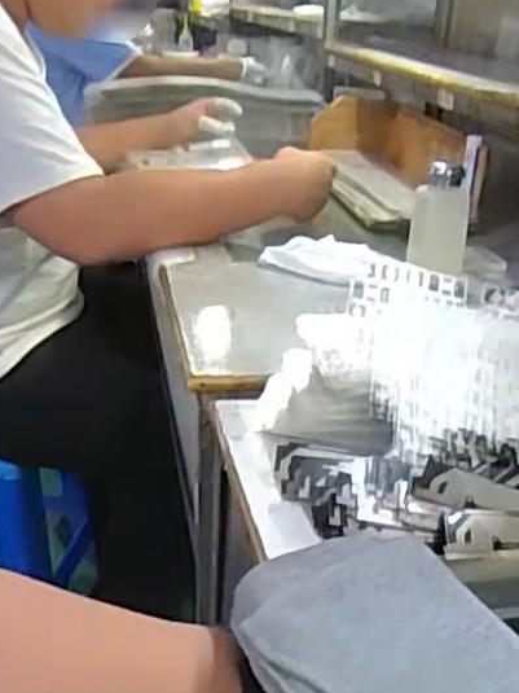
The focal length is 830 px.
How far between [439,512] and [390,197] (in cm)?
86.3

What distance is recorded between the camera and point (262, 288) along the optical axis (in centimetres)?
90.9

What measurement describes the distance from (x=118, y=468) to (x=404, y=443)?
87.1cm

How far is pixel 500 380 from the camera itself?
515mm

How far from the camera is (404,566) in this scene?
432 mm

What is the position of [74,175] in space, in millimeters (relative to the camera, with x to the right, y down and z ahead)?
(-203, -186, 960)

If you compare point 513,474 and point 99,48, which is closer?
point 513,474

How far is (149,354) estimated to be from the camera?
1.343 m

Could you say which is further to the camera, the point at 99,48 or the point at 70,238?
the point at 99,48

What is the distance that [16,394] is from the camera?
1319mm

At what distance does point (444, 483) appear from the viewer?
0.465 m

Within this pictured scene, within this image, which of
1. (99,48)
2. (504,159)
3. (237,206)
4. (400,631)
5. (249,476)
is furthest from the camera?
(99,48)

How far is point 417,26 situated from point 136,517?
1236 mm

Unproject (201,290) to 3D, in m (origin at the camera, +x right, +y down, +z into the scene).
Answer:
(-0.061, -0.058, 0.907)

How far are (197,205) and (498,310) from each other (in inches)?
19.31

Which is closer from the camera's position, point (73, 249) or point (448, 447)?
point (448, 447)

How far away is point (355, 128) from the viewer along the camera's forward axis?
60.03 inches

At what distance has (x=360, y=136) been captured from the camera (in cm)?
153.1

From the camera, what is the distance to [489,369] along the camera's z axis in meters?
0.517

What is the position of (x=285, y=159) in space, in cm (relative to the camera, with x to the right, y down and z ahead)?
(3.4, -22.8, 106.0)

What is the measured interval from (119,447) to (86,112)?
659 mm

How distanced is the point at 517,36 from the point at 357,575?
1.413 metres

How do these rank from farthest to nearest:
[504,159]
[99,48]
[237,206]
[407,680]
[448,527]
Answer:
1. [99,48]
2. [504,159]
3. [237,206]
4. [448,527]
5. [407,680]
